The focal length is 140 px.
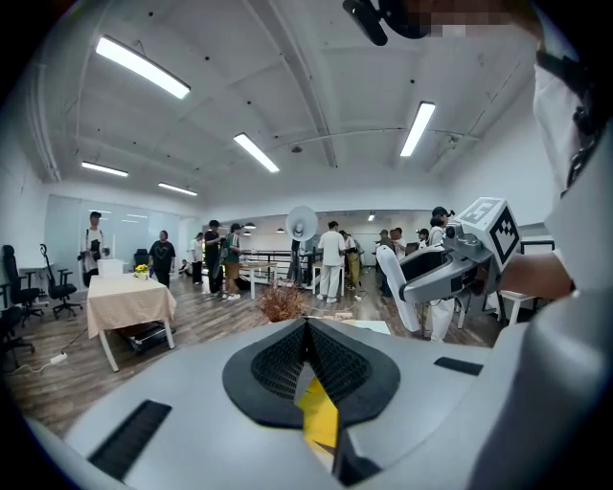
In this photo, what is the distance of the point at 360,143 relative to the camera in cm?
263.2

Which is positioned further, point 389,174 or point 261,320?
point 389,174

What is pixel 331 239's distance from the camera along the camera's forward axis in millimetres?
2876

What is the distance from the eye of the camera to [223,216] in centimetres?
459.4

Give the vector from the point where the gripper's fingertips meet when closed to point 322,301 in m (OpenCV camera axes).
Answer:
(0.346, 1.126, 2.869)

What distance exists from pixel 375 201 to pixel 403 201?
2.309ft

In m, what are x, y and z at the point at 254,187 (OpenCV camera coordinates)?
(-1.589, -1.858, 4.146)

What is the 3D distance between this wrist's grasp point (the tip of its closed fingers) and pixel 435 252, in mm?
211

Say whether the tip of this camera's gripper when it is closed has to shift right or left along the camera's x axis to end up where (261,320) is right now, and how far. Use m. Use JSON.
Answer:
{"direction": "left", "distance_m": 0.742}

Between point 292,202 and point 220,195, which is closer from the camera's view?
point 292,202

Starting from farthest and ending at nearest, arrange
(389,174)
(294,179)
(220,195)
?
(220,195)
(294,179)
(389,174)

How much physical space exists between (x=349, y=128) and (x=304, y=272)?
12.050 feet

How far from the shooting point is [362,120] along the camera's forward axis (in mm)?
2016

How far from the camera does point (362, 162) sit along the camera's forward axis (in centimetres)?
326.6

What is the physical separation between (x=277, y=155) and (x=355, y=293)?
3.998 meters

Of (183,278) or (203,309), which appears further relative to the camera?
(183,278)

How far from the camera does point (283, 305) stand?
0.545 m

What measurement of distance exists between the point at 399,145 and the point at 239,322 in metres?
4.644

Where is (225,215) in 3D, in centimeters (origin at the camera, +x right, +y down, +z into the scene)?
(-276.2, -108.1, 456.4)

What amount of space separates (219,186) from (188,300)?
154.79 inches

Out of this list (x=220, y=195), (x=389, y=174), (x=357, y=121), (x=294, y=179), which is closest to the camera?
(x=357, y=121)

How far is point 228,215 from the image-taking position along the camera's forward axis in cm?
452.3

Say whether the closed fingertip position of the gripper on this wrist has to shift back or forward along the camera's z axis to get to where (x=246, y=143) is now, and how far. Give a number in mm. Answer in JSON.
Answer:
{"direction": "forward", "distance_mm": 1775}

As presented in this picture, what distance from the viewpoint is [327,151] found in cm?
287.2

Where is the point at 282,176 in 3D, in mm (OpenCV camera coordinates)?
(-678, -2024, 3874)

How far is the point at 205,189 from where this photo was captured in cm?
485.9

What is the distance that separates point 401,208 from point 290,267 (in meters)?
3.110
